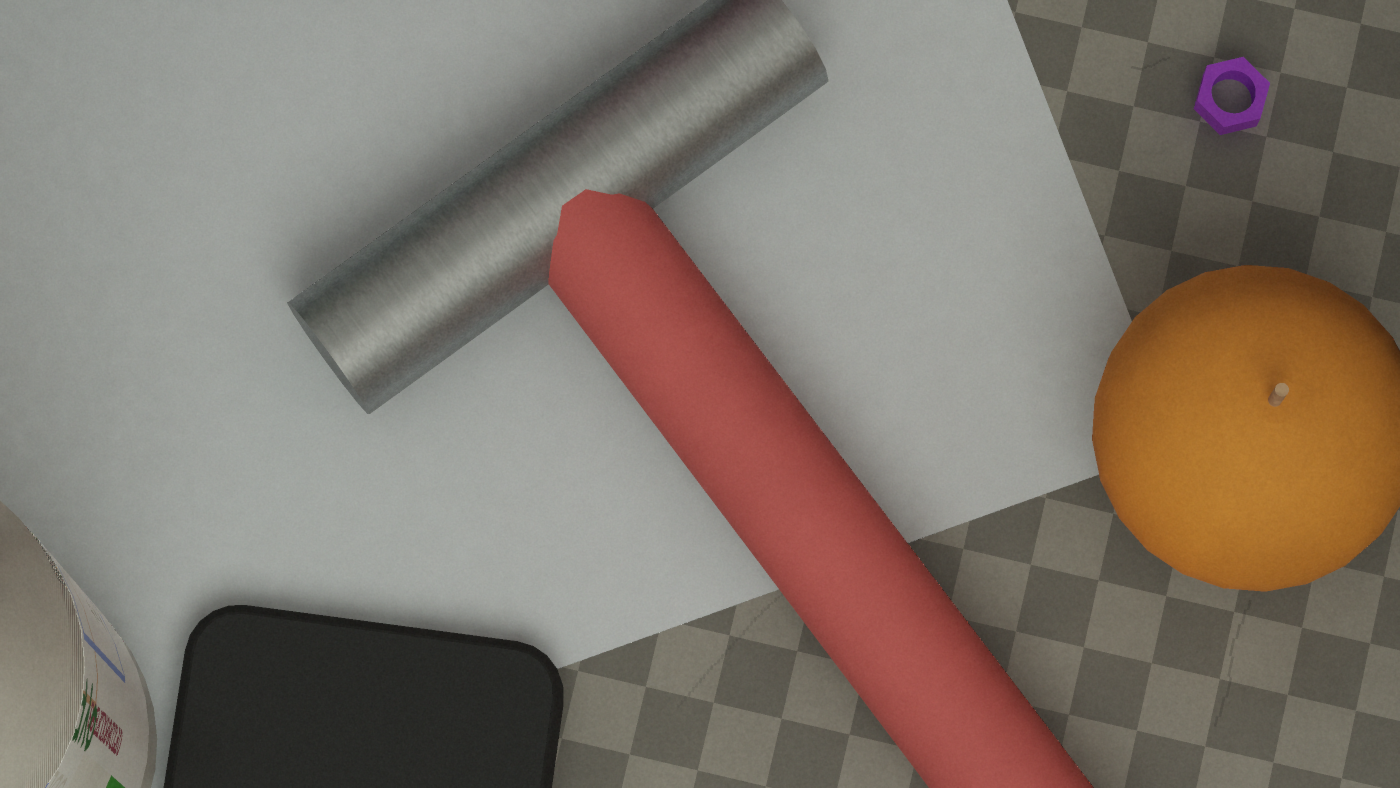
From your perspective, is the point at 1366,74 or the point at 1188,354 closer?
the point at 1188,354

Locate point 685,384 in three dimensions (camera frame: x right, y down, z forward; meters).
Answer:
(-0.003, -0.002, 0.880)

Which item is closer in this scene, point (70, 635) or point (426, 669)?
point (70, 635)

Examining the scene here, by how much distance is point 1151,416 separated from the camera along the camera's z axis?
2.803 feet

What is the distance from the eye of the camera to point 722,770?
35.10 inches

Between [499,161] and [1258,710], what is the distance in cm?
18.0

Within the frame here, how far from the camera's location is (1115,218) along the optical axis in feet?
2.992

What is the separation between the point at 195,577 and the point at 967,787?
15.5cm

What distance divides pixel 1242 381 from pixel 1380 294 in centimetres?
7.2

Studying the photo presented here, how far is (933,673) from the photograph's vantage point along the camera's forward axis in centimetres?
86.9

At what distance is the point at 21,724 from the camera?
75.4 centimetres

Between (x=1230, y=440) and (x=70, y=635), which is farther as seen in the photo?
(x=1230, y=440)

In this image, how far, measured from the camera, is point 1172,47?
3.014 ft

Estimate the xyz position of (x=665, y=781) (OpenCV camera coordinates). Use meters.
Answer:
(-0.007, 0.074, 0.891)

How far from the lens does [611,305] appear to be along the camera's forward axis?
884mm

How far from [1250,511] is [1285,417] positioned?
0.060ft

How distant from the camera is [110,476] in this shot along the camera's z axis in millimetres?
901
